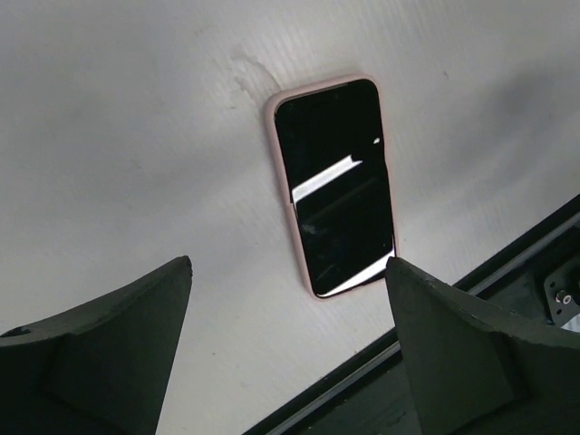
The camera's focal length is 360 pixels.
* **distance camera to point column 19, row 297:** 212 mm
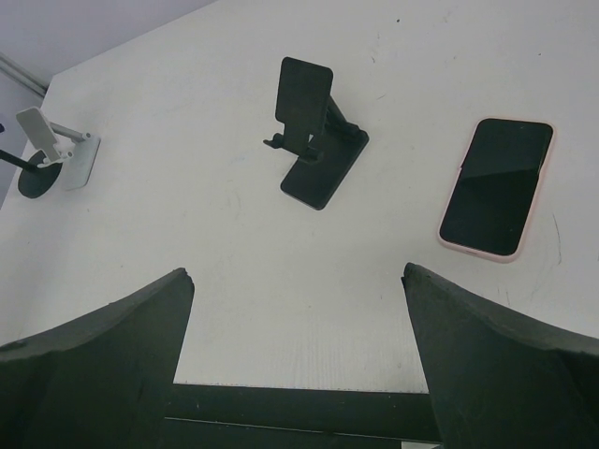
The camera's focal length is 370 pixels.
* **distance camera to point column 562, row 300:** 305 mm
